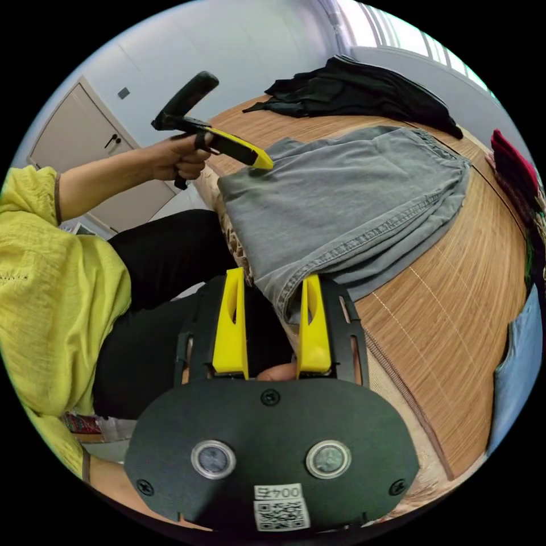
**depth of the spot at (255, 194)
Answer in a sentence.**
The range from the camera to the spot at (255, 194) is 23.0 cm.

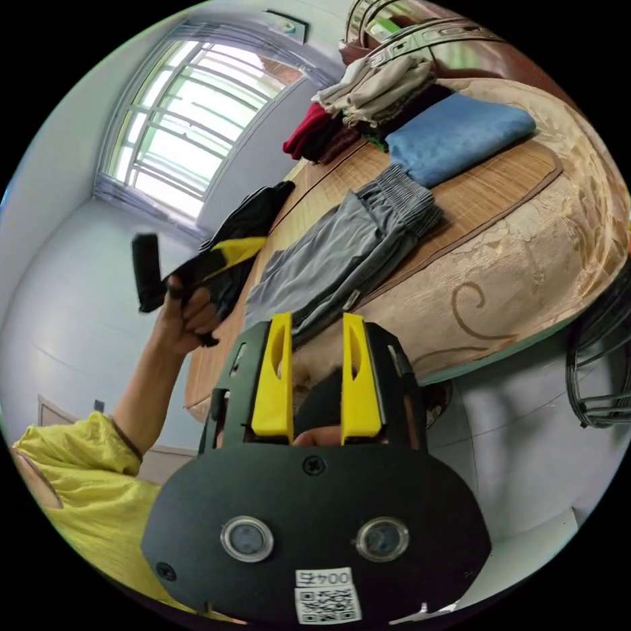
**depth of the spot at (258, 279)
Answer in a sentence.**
The range from the camera to the spot at (258, 279) is 77.3 cm.

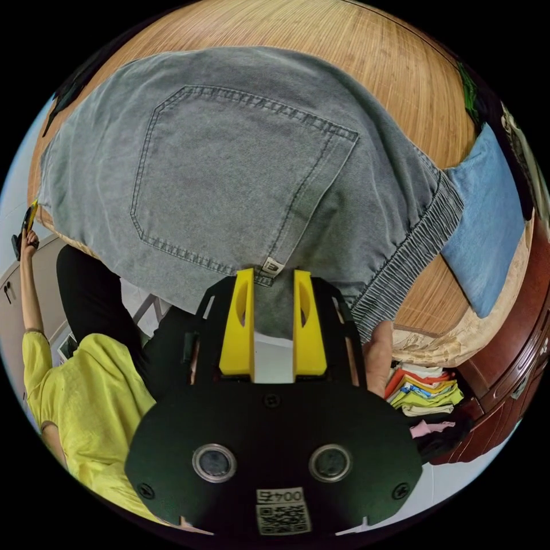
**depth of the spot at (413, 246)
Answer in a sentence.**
The range from the camera to the spot at (413, 246) is 11.9 cm.

